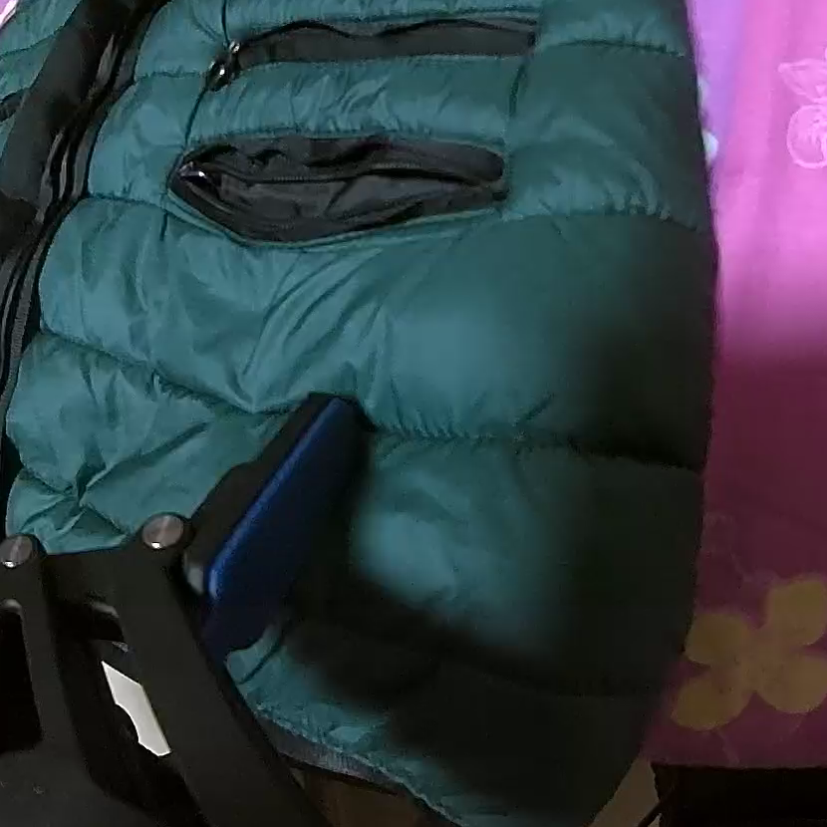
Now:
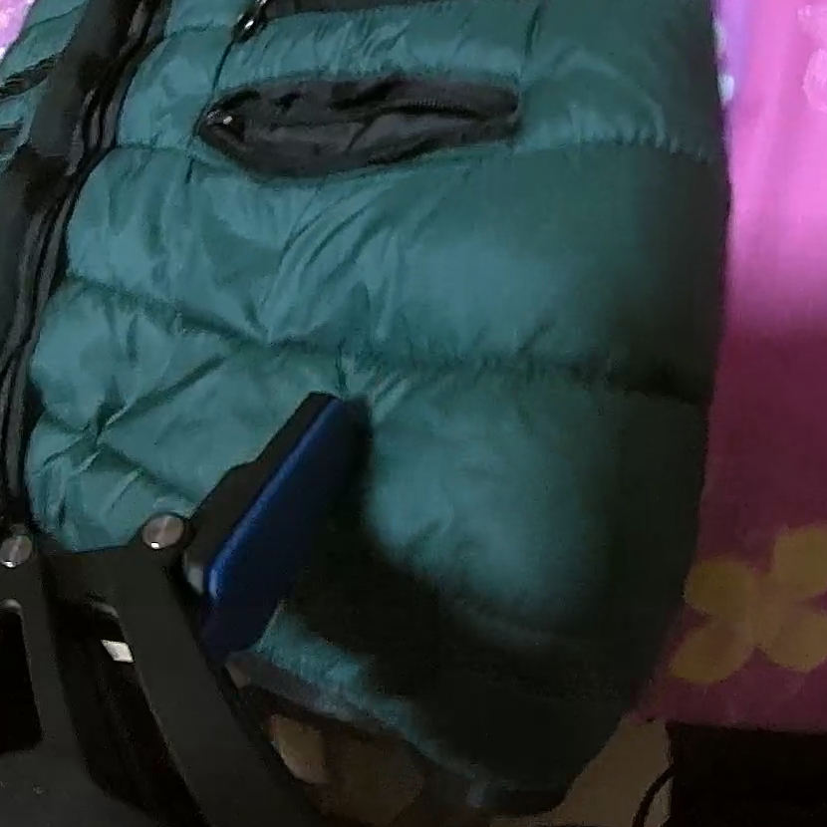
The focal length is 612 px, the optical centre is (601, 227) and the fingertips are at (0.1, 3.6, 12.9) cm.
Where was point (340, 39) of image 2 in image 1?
[318, 93]
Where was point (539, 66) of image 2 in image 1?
[525, 128]
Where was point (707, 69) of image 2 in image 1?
[692, 128]
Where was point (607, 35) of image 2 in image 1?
[593, 97]
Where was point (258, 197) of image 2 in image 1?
[238, 259]
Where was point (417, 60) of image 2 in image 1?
[399, 119]
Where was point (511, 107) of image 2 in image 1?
[497, 172]
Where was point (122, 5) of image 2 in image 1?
[90, 45]
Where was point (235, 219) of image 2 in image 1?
[214, 281]
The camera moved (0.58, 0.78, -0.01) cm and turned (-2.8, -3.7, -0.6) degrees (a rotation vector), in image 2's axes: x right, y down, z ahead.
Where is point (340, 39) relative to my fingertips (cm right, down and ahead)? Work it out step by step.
Same point in image 1: (318, 93)
Lens distortion: too large to triangulate
Estimated depth ~ 15.8 cm
Right of the camera ~ -7.5 cm
Down from the camera ~ -5.4 cm
From the fingertips = (right, down, depth) - fingertips = (-7.5, -5.4, 15.8) - (0.1, 3.6, 12.9) = (-7.6, -9.0, 2.9) cm
Between the fingers? no
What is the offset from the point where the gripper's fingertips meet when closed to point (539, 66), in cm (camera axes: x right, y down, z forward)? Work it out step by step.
Same point in image 1: (525, 128)
Lens distortion: too large to triangulate
Estimated depth ~ 13.6 cm
Right of the camera = (x - centre x) * depth / focal length = (539 - 601) * 13.6 / 612 = -1.4 cm
Down from the camera = (y - centre y) * depth / focal length = (66 - 227) * 13.6 / 612 = -3.6 cm
From the fingertips = (right, down, depth) - fingertips = (-1.4, -3.6, 13.6) - (0.1, 3.6, 12.9) = (-1.5, -7.2, 0.7) cm
Between the fingers? no
